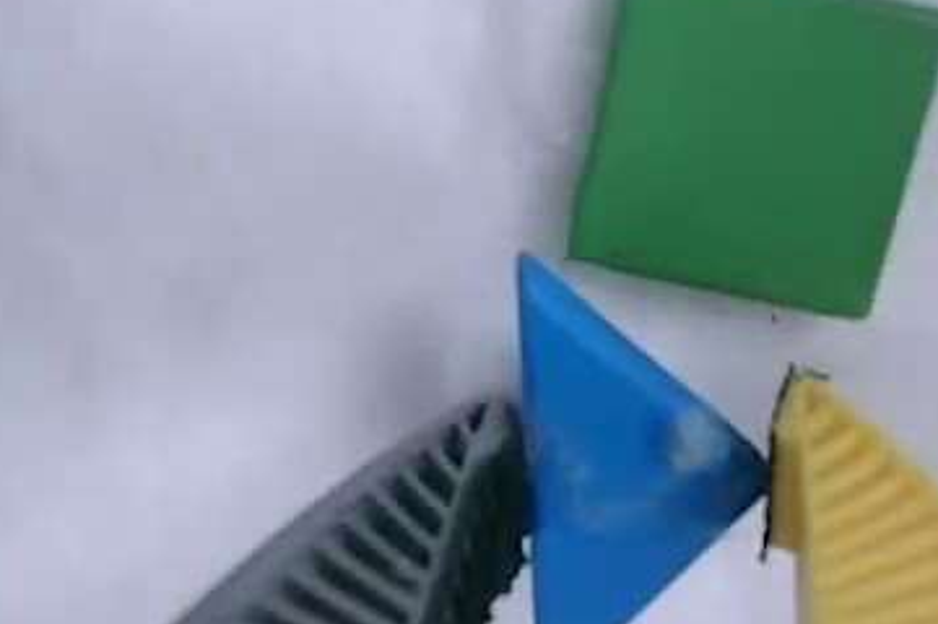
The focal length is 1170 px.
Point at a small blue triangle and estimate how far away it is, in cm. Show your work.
Pixel: (643, 474)
Opposite edges: (532, 475), (766, 463)
Size in the image = sqrt((766 - 532)^2 + (475 - 463)^2) = 234 px
Actual size ≈ 2.5 cm
Distance = focal length * actual size / size in the image = 1170 * 2.5 / 234 = 12.5 cm
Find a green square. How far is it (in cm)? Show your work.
Pixel: (765, 105)
Opposite edges: (600, 99), (907, 170)
Size in the image = sqrt((907 - 600)^2 + (170 - 99)^2) = 315 px
Actual size ≈ 3.5 cm
Distance = focal length * actual size / size in the image = 1170 * 3.5 / 315 = 13.0 cm
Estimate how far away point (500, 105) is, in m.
0.139
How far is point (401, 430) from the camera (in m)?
0.150
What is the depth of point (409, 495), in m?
0.108
